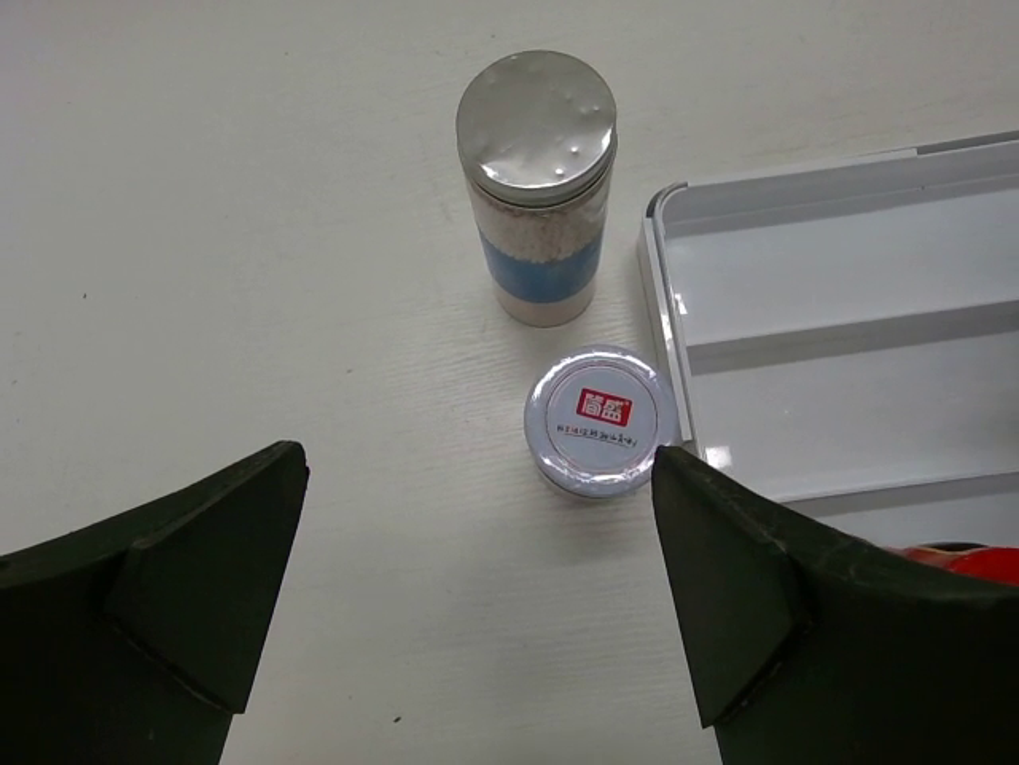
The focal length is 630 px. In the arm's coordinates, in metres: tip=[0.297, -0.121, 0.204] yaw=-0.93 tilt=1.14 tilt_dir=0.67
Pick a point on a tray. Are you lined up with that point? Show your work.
Tray: pixel (833, 303)
Going straight down, the gripper lands at: (509, 510)
Offset right in the image: about 0.177 m
Offset up in the image: about 0.110 m
Image right, in the arm's axes = (cos(yaw), sin(yaw)) = (cos(-0.93), sin(-0.93)) = (0.598, -0.802)
Image up, in the arm's axes = (-sin(yaw), cos(yaw)) = (0.802, 0.598)
Move = offset right * image right + offset up * image up = 0.177 * (0.598, -0.802) + 0.110 * (0.802, 0.598) = (0.194, -0.076) m
Goal = tip + move = (0.297, -0.121) + (0.194, -0.076) = (0.491, -0.197) m
Distance to move = sqrt(0.194^2 + (-0.076)^2) = 0.208 m
Lined up (within 0.02 m)? 0.208 >= 0.02, so no
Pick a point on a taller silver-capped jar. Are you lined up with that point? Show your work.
Taller silver-capped jar: pixel (535, 118)
Going straight down, the gripper lands at: (509, 510)
Offset right in the image: about 0.015 m
Offset up in the image: about 0.124 m
Image right, in the arm's axes = (cos(yaw), sin(yaw)) = (cos(-0.93), sin(-0.93)) = (0.598, -0.802)
Image up, in the arm's axes = (-sin(yaw), cos(yaw)) = (0.802, 0.598)
Move = offset right * image right + offset up * image up = 0.015 * (0.598, -0.802) + 0.124 * (0.802, 0.598) = (0.108, 0.062) m
Goal = tip + move = (0.297, -0.121) + (0.108, 0.062) = (0.405, -0.059) m
Distance to move = sqrt(0.108^2 + 0.062^2) = 0.125 m
Lined up (within 0.02 m)? 0.125 >= 0.02, so no
